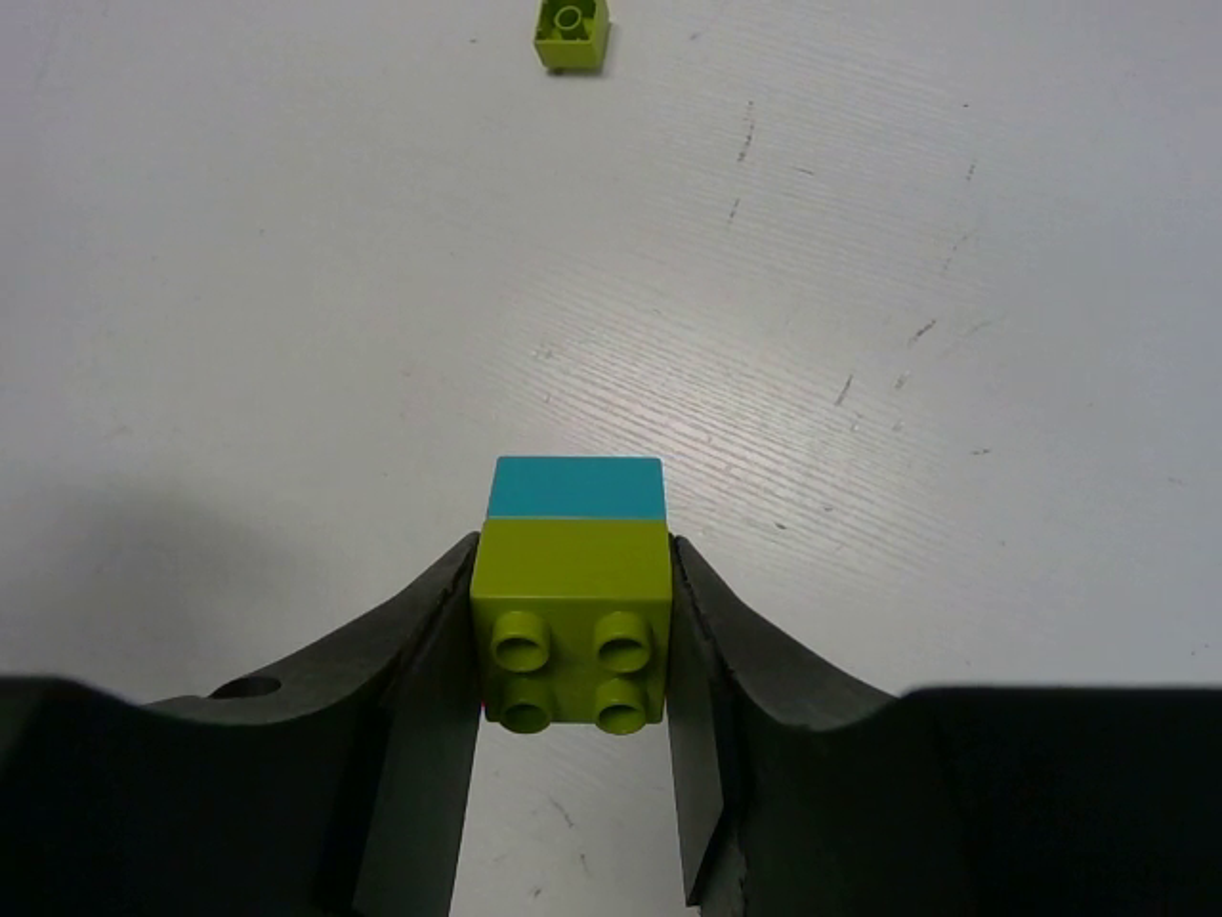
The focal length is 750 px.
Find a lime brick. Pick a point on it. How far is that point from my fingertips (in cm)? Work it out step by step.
Where the fingertips would meet: at (579, 553), depth ≈ 14.9 cm
Lime brick: at (569, 593), depth ≈ 11.4 cm
Ahead = object depth − fingertip depth = 11.4 − 14.9 = -3.5 cm
Right of the fingertips ≈ 0.0 cm
Down from the fingertips ≈ 0.2 cm
Total distance = √(ahead² + right² + down²) = √((-3.5)² + 0.0² + 0.2²) = 3.5 cm
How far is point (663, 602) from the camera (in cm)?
11.4
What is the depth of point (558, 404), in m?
0.37
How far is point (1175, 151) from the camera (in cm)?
32.9
